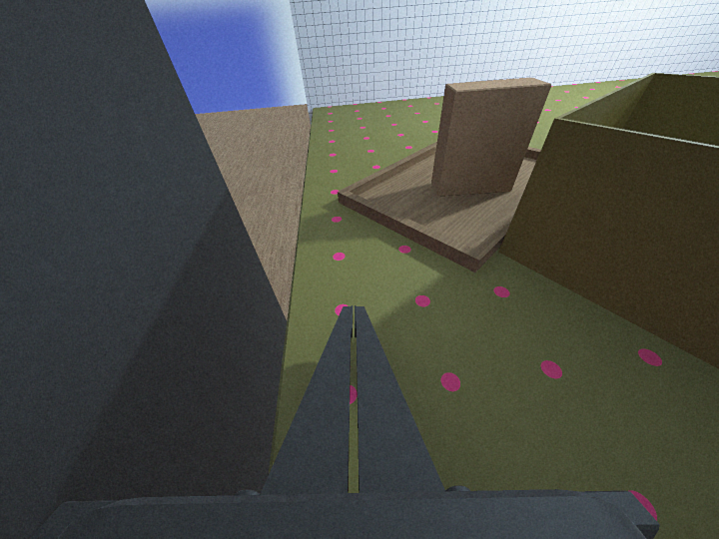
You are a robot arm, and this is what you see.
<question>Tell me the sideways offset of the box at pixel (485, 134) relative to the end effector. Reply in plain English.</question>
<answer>The left-right offset of the box with respect to the end effector is 10.9 centimetres to the right.</answer>
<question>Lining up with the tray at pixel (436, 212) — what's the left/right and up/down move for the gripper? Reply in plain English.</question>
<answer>Getting the TCP in line with the tray at pixel (436, 212) takes 7.5 centimetres to the right and 3.8 centimetres up.</answer>
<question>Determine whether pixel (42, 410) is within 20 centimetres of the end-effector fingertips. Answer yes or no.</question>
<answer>no</answer>
